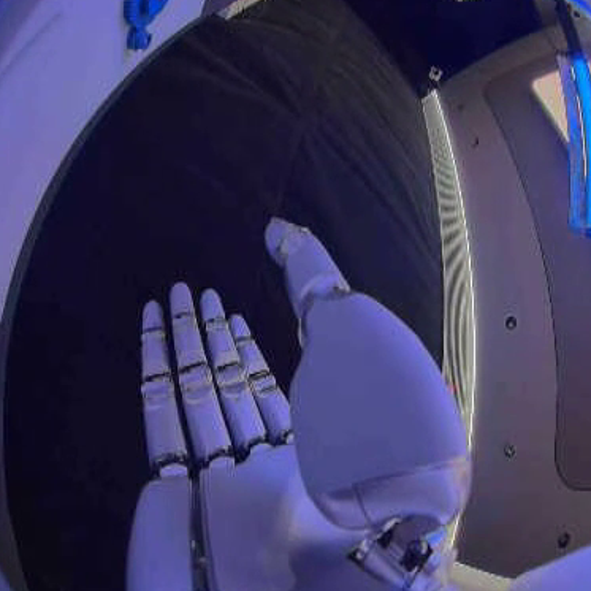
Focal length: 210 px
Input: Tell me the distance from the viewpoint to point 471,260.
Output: The camera is 1.36 meters from point 471,260.
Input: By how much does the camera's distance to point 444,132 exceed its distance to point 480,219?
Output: My estimate is 0.36 meters.
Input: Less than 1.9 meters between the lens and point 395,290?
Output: Yes
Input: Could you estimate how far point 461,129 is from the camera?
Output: Roughly 1.51 meters from the viewpoint.
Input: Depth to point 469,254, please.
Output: Around 1.38 meters.
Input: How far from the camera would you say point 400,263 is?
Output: 1.09 meters.
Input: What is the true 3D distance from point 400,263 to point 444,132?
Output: About 1.69 meters, straight-line.
